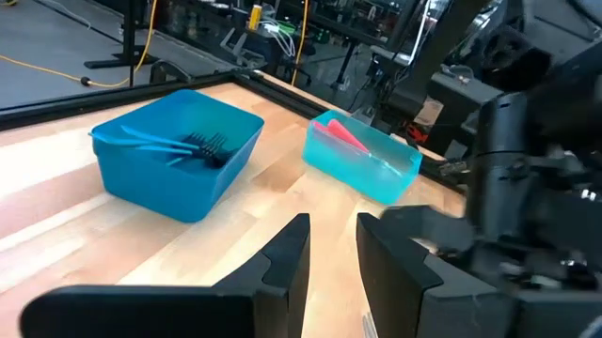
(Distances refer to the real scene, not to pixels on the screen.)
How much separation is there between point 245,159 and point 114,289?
389mm

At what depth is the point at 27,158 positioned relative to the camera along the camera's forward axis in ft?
1.034

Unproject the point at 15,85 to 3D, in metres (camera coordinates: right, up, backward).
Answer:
(-1.829, 0.548, -1.915)

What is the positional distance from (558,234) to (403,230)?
90 millimetres

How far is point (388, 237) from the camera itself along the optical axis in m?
0.084

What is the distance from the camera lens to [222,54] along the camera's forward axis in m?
3.504

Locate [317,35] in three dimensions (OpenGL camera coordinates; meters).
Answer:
(0.148, 1.494, -3.309)

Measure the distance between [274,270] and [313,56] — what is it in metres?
3.625

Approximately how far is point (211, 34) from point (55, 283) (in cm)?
375.4

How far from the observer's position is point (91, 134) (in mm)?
277

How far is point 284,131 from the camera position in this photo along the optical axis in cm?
58.5

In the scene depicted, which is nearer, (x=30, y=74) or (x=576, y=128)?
(x=576, y=128)

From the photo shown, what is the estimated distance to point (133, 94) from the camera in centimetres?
47.9

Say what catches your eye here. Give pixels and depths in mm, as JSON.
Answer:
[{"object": "green bin", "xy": [362, 154], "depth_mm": 464}, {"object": "blue bin", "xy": [179, 149], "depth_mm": 363}]

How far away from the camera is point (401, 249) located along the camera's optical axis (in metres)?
0.076

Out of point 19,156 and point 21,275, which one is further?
point 19,156

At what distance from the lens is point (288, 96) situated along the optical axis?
2.402ft

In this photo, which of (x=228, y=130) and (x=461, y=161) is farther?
(x=461, y=161)
